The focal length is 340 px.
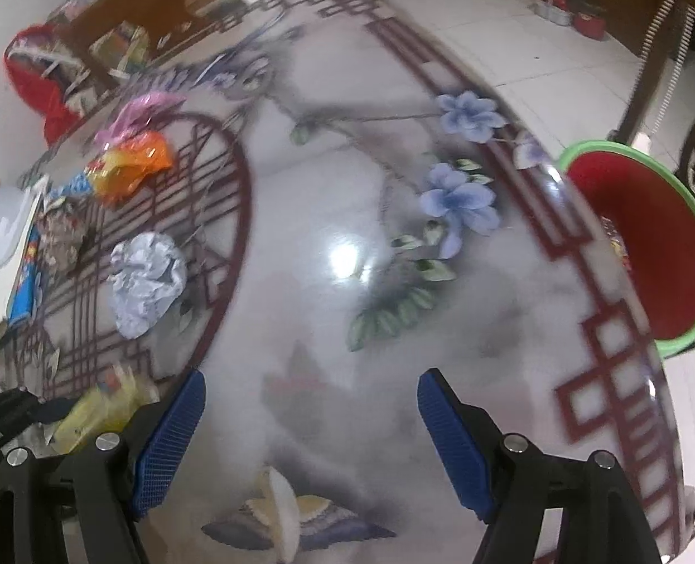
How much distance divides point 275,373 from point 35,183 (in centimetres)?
64.3

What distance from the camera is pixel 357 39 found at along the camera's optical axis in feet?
1.060

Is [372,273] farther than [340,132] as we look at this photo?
No

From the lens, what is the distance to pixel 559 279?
186 mm

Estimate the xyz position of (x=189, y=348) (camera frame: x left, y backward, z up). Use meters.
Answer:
(0.116, -0.232, -0.049)

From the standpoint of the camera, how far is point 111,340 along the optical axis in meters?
0.255

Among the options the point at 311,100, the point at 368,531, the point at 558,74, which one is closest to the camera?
the point at 368,531

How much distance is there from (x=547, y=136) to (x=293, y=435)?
1329mm

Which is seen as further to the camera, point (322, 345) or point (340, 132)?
point (340, 132)

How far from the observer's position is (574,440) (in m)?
0.150

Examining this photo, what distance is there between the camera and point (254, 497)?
182mm

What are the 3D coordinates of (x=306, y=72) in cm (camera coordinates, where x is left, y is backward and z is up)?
(3.8, -31.8, 22.6)

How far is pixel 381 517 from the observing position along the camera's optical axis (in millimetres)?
162

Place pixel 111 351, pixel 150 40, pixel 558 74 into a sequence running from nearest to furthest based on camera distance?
pixel 111 351, pixel 150 40, pixel 558 74

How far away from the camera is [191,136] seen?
0.328 meters

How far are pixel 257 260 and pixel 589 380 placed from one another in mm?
237

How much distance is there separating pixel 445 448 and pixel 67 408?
0.275m

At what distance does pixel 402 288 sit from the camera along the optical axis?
0.210 metres

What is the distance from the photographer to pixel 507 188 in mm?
216

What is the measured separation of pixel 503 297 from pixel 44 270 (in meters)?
0.527

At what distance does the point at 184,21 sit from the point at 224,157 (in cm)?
47.6

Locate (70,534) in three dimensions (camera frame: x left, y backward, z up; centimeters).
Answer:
(27.1, -18.5, -26.0)

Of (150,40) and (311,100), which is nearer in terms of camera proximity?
(311,100)
